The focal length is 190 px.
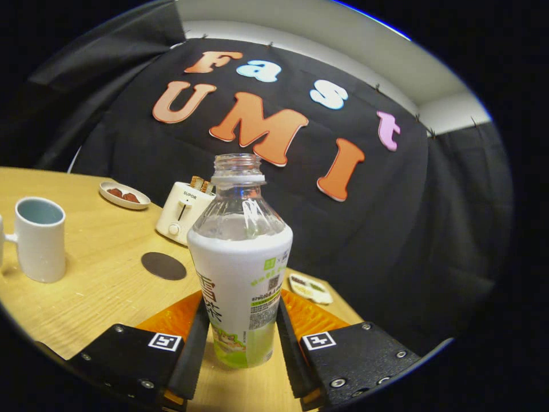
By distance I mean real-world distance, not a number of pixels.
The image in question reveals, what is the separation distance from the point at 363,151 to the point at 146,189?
987 millimetres

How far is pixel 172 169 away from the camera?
672 millimetres

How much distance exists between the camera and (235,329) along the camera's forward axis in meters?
0.09

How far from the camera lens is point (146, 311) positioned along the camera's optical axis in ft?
0.50

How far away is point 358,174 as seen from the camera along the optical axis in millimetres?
757

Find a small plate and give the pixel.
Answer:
(124,195)

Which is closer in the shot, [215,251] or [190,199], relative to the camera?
[215,251]

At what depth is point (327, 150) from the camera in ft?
2.42

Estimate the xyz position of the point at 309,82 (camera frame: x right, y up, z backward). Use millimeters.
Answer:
(219, 732, -758)

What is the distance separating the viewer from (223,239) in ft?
0.26

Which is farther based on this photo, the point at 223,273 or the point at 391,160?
the point at 391,160

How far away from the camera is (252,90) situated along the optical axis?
71.1 centimetres

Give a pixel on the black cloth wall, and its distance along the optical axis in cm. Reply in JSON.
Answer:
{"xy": [386, 229], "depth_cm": 76.9}

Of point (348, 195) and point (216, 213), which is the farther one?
point (348, 195)

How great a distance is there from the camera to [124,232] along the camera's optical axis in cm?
29.0

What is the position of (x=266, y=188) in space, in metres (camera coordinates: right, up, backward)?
(-0.030, 0.075, -0.700)

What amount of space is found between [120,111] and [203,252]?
3.852ft

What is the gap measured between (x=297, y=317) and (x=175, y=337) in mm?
71

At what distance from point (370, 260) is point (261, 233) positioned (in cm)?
84.7

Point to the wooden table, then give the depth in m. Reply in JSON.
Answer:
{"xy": [100, 285], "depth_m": 0.135}

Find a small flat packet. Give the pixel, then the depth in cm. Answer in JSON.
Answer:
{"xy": [310, 288], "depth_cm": 50.4}
